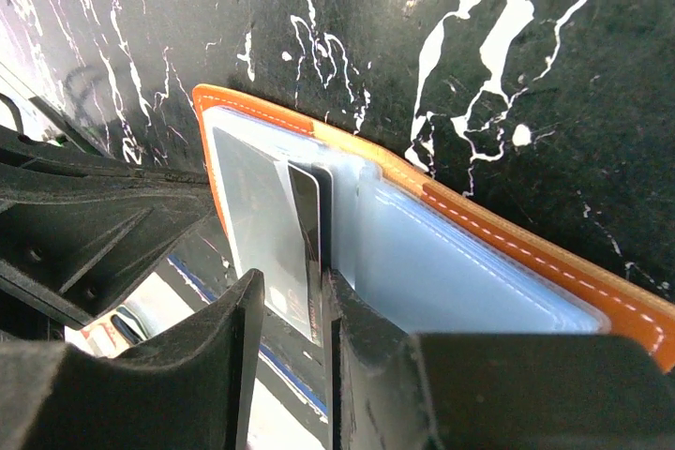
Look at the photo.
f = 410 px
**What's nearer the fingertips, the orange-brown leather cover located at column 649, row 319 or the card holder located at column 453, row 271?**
It's the card holder that's closer.

